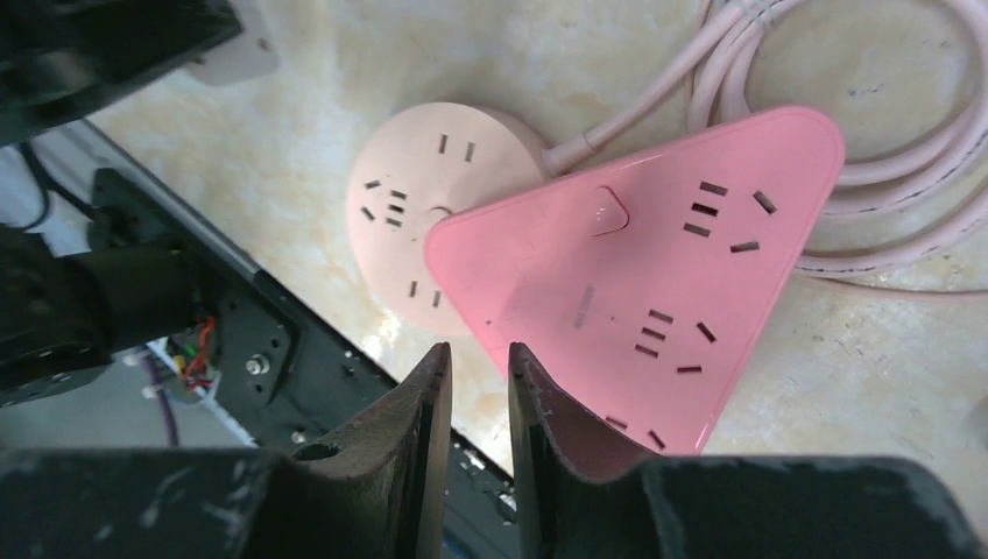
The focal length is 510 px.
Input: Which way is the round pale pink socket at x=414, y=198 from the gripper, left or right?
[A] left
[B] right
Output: A
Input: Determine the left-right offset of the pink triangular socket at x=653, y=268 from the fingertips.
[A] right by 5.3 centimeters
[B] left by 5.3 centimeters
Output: A
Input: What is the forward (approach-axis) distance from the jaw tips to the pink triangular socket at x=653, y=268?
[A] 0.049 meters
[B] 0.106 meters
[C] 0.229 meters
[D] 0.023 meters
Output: D
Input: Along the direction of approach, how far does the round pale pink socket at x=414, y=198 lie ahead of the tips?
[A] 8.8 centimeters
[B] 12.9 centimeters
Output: A
